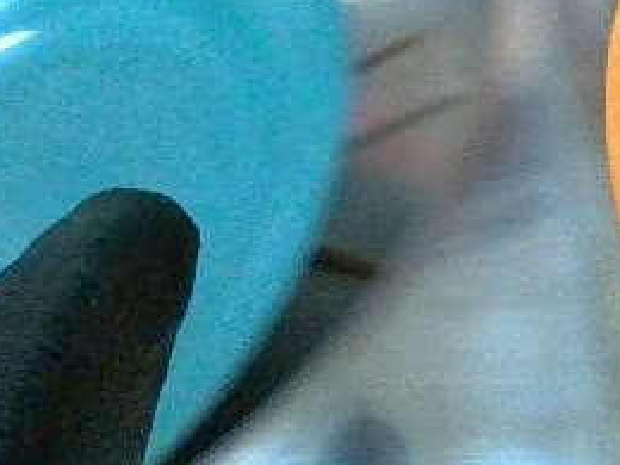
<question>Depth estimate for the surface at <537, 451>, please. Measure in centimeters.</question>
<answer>11.3</answer>
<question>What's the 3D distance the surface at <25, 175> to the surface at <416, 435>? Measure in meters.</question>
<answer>0.206</answer>
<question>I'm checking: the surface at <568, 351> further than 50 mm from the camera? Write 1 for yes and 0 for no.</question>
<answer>1</answer>
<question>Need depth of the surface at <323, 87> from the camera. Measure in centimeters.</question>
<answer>23.8</answer>
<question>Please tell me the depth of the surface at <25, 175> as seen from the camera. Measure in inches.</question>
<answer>11.7</answer>
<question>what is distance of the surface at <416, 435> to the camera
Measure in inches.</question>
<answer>4.7</answer>
